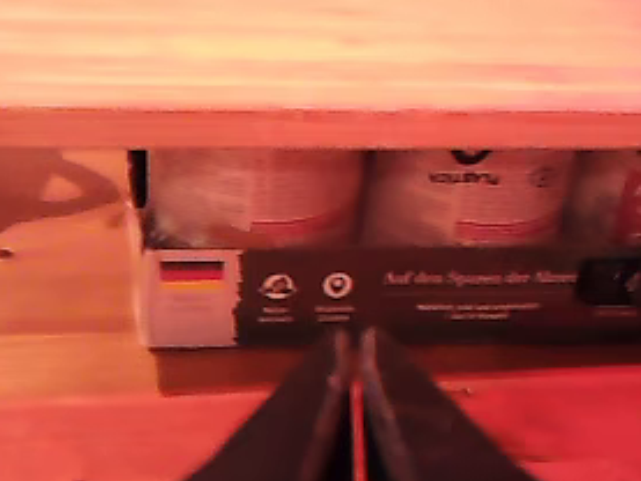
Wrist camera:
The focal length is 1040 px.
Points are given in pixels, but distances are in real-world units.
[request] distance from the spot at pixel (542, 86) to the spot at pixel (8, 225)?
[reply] 294 mm
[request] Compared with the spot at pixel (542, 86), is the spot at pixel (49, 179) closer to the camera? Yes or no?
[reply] no
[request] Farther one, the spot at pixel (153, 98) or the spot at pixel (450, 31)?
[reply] I'd go with the spot at pixel (450, 31).
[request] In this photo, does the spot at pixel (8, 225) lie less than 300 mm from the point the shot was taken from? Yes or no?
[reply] no
